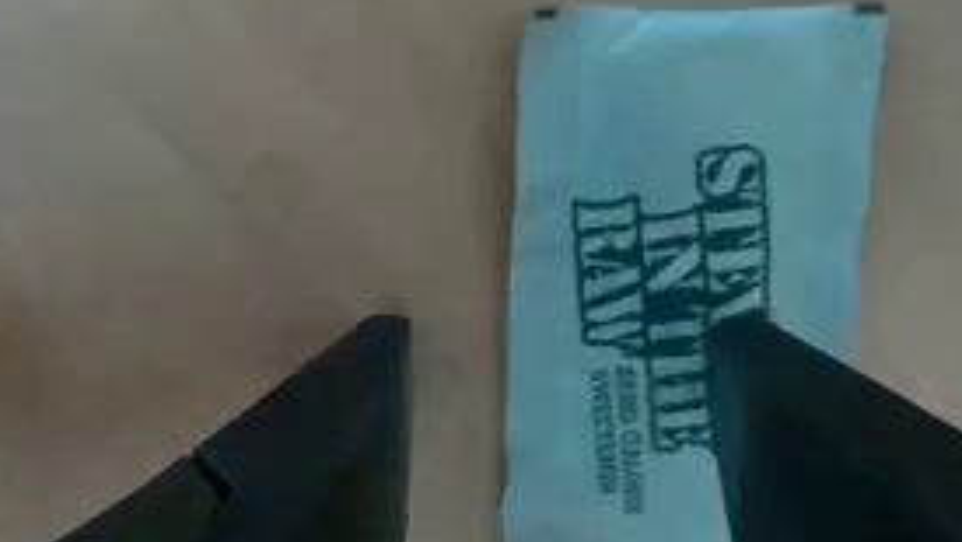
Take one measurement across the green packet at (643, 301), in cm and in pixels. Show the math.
True size ≈ 3.5 cm
Edge pixels: (513, 296), (856, 311)
Size in the image = √((856 - 513)² + (311 - 296)²) = 343 px
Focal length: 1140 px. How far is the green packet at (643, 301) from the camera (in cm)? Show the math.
Distance from the camera = focal length × true size / size in the image = 1140 × 3.5 / 343 = 11.6 cm
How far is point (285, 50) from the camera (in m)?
0.10
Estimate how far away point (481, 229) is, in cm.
11.0
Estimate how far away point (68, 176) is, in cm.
10.5
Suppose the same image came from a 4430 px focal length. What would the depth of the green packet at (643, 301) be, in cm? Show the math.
Distance from the camera = focal length × true size / size in the image = 4430 × 3.5 / 343 = 45.2 cm
